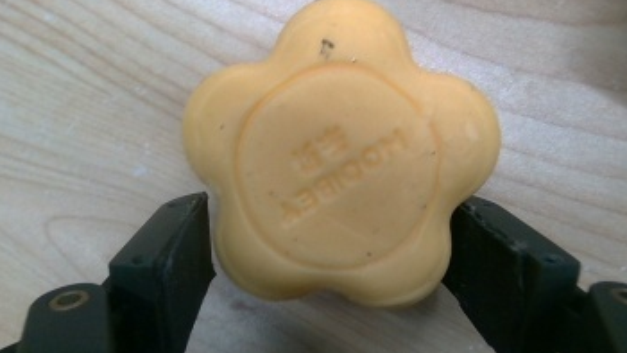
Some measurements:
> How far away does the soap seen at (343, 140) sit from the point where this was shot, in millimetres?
Approximately 69 millimetres.
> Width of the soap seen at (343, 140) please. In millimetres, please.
Approximately 58 millimetres.
